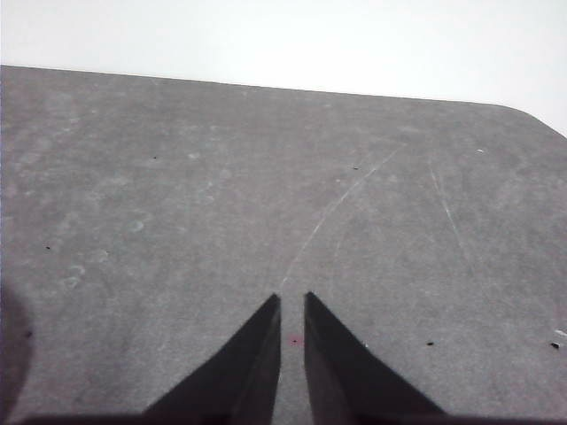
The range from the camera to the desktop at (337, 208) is 38.9 cm.
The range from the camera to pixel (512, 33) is 64.9 cm.
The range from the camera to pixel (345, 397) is 7.0 cm.
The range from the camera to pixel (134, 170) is 40.8 cm.
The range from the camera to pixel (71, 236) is 31.3 cm.
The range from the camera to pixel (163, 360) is 23.3 cm.
